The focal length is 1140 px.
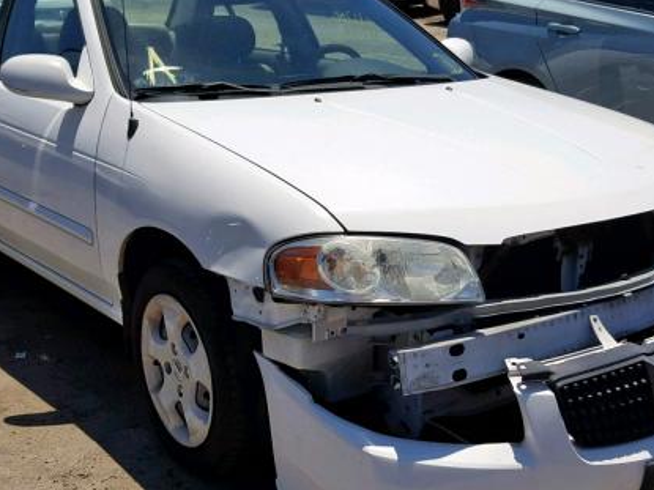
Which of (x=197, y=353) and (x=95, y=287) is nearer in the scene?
(x=197, y=353)

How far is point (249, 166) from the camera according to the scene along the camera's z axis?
10.9 ft

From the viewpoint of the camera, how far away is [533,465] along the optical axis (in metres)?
2.85

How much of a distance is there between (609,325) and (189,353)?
1.27 metres

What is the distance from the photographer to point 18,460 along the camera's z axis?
3.93 m

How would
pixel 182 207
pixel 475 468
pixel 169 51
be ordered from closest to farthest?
pixel 475 468
pixel 182 207
pixel 169 51

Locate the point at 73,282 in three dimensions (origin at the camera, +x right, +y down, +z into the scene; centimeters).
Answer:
(-98, 15, 442)

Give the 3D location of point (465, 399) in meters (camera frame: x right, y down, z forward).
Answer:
(0.38, 0.42, 3.09)

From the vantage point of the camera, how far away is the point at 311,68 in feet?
14.3

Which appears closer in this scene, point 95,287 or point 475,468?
point 475,468

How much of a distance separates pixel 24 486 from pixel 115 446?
37 cm

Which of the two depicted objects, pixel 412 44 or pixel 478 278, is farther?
pixel 412 44

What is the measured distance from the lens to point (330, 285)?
9.71 ft

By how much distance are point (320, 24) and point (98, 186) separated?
127 centimetres

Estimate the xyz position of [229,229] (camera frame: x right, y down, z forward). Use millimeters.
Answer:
(-276, -45, 3213)

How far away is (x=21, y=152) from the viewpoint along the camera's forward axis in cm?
449

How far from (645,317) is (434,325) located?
673 millimetres

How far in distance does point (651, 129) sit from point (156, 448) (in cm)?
207

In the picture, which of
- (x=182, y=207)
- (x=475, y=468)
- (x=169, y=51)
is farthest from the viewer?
(x=169, y=51)

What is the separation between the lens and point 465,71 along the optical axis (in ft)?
15.5

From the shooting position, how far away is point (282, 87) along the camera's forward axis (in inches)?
164

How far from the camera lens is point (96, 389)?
450cm

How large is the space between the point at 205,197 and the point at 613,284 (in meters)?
1.19
